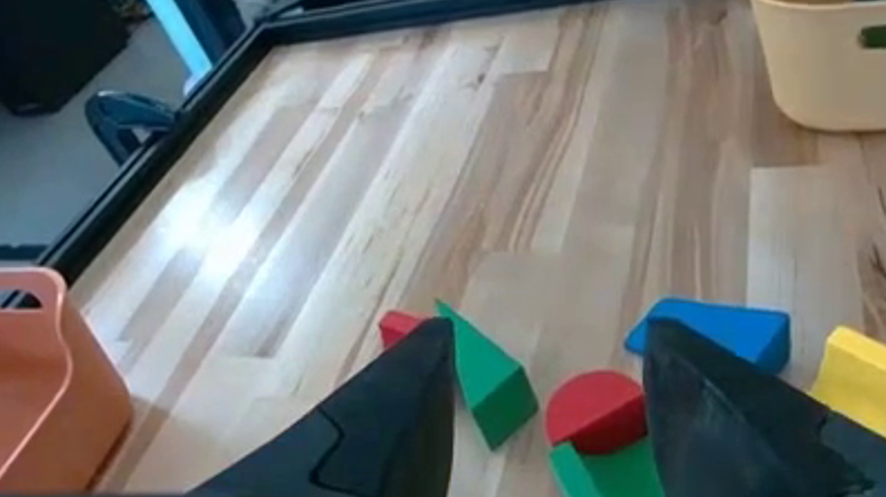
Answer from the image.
Moving the green block near [498, 393] over to the yellow block near [867, 386] requires a horizontal shift in the frame to the right.
Gripper direction (vertical, image) to get closer to the green block near [498, 393]: down.
